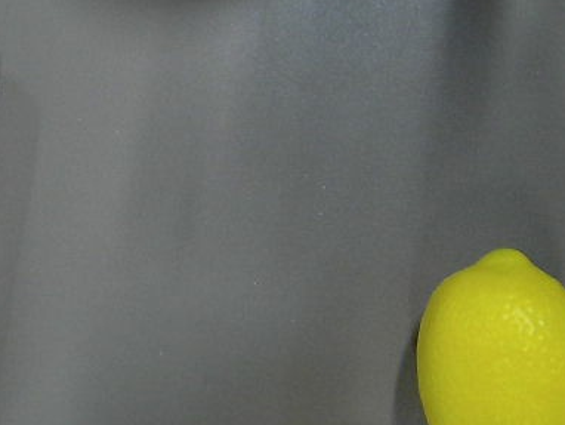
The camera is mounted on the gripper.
sensor-to-surface at x=25, y=325 distance (centimeters)	31.4
distance from the surface at x=129, y=104 to the surface at x=278, y=274 (centimeters)	10.9
front-most of the surface at x=278, y=274, the surface at x=432, y=338	surface at x=432, y=338
estimated 3D distance, the surface at x=432, y=338 to the surface at x=110, y=15 (centimeters)	21.2
camera range to the surface at x=129, y=104 (centimeters)	32.5
real distance the surface at x=25, y=325 to the surface at x=147, y=251 (centimeters)	6.7
the surface at x=30, y=293 observed depth (centimeters)	31.5
